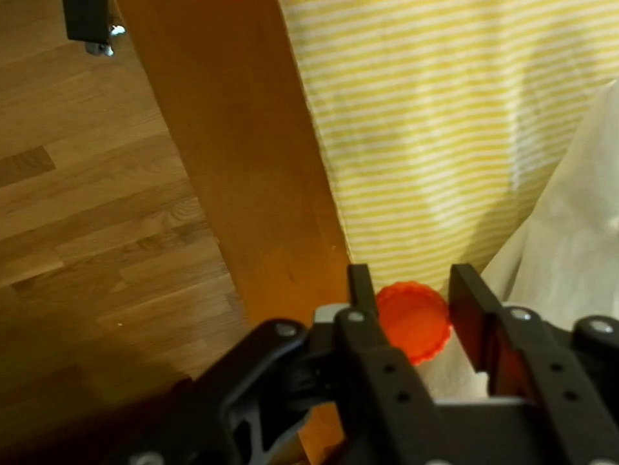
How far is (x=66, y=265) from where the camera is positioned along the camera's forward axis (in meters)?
1.196

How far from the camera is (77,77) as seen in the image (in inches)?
39.95

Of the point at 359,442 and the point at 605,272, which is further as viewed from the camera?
the point at 605,272

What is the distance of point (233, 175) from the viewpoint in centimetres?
23.0

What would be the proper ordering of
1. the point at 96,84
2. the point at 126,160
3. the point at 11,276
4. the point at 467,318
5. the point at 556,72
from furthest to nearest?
the point at 11,276, the point at 126,160, the point at 96,84, the point at 556,72, the point at 467,318

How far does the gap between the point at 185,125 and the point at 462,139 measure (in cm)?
21.2

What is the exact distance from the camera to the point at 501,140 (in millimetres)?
347

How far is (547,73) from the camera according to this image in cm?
33.4

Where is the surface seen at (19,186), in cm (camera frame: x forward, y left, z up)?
(110.1, 65.6, 10.4)

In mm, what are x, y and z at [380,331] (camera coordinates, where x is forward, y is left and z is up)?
(120, -18, -25)

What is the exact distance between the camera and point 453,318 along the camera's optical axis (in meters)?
0.163

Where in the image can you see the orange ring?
[414,324]

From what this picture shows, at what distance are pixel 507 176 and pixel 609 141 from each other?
0.357ft

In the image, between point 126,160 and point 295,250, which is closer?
point 295,250

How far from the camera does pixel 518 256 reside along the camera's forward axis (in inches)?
13.15

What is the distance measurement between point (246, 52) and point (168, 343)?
1236 millimetres

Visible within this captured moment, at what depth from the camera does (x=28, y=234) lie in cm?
115.3

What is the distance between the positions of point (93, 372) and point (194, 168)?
1306 millimetres
